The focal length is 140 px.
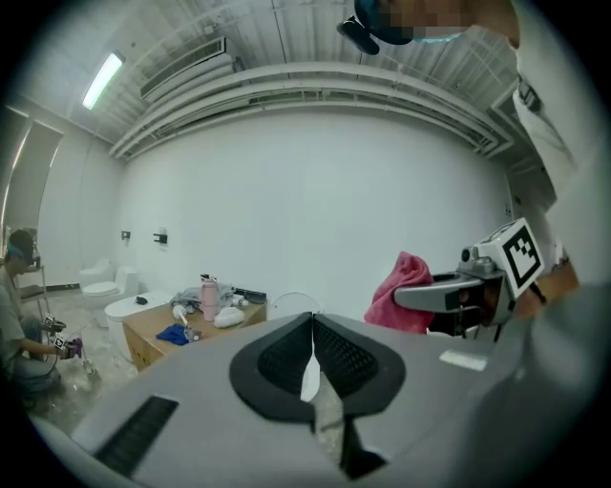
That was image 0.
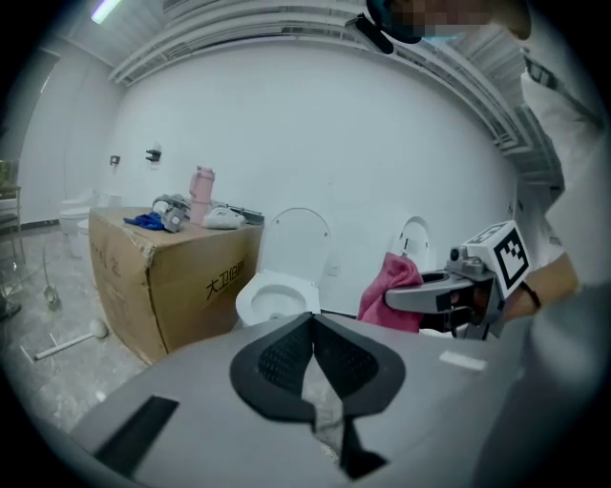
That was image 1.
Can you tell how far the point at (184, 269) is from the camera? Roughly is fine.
about 35 cm
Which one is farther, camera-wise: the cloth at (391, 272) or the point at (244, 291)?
the point at (244, 291)
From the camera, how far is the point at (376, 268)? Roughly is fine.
about 105 cm
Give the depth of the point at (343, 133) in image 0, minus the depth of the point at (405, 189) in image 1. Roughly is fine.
19 cm
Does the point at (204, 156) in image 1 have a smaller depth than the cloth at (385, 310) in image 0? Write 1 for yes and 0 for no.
0
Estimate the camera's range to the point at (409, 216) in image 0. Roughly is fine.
about 103 cm
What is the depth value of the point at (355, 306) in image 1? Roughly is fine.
about 109 cm
